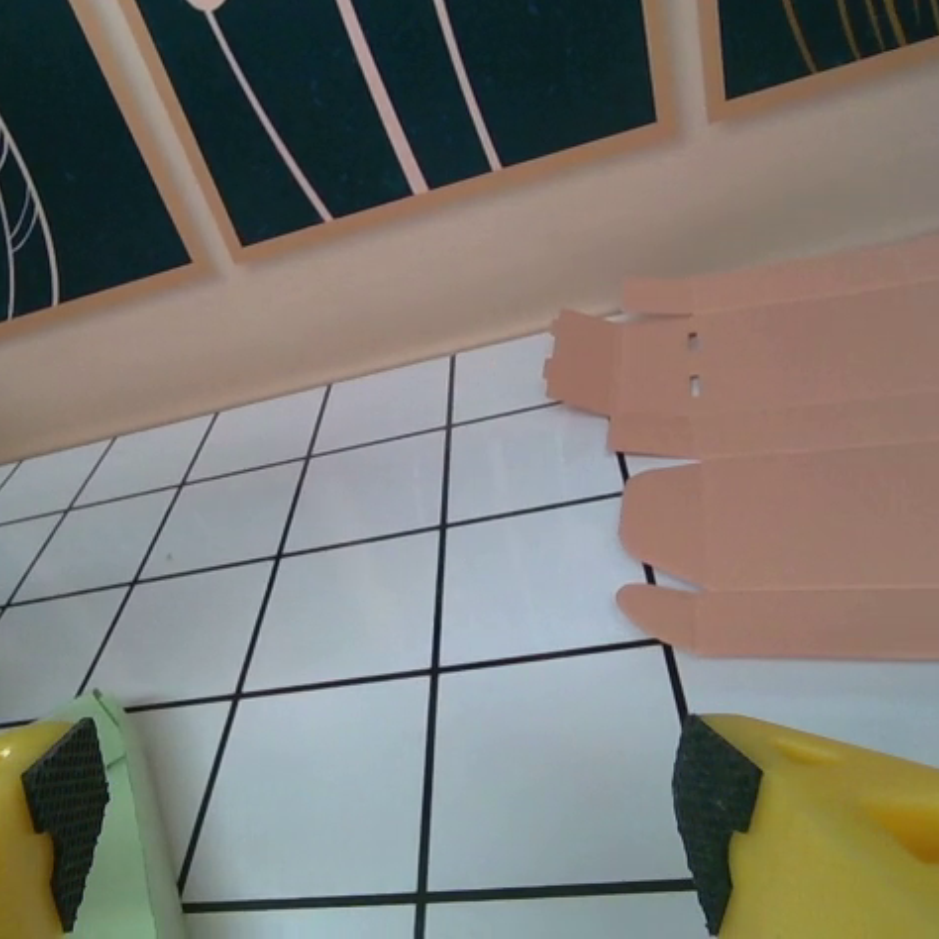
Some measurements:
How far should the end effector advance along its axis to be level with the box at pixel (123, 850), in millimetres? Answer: 155 millimetres
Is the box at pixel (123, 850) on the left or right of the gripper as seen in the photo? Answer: Left
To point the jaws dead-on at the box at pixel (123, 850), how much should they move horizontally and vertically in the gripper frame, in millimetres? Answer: 107 millimetres to the left / 218 millimetres down
